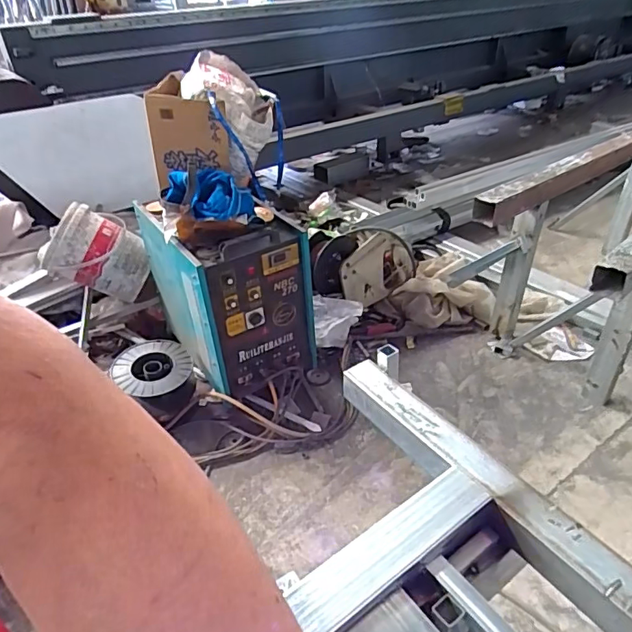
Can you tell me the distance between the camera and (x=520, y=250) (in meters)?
1.777

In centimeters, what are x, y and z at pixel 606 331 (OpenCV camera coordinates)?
(91.7, 4.8, 157.9)

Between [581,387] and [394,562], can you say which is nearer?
[394,562]

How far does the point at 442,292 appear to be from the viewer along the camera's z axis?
2.078m

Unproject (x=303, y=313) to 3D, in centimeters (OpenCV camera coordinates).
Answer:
(-4.1, -0.8, 170.2)

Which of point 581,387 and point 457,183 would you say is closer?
point 581,387

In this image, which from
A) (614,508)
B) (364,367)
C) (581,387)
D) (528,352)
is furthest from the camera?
(528,352)

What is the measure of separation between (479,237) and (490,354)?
961 mm

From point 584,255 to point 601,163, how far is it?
785mm

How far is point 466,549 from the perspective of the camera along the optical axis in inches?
19.26

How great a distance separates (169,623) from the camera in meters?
0.182

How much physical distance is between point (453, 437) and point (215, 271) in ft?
3.296

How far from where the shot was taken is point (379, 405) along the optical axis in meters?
0.611

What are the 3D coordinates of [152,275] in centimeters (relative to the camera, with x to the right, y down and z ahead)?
(-63.4, -15.8, 194.2)

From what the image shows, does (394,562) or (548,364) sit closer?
(394,562)

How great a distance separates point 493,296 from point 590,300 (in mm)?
491

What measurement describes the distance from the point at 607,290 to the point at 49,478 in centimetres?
138.7

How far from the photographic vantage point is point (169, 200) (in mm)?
1449

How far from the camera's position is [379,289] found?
6.963ft

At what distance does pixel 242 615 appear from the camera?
199 mm

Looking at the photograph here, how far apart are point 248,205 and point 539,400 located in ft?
3.881

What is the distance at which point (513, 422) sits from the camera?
5.438 feet

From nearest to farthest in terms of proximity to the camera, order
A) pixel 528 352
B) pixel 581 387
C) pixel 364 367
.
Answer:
pixel 364 367
pixel 581 387
pixel 528 352
